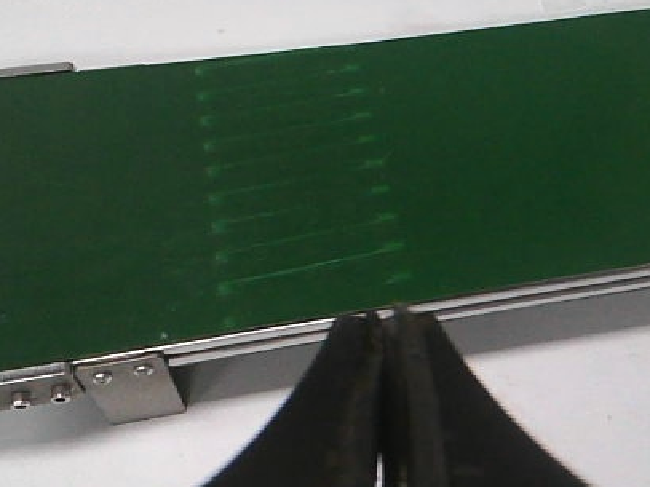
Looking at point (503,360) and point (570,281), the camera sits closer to point (570,281).
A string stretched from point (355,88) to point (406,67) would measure 3 centimeters.
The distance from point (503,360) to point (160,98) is 21 centimeters.
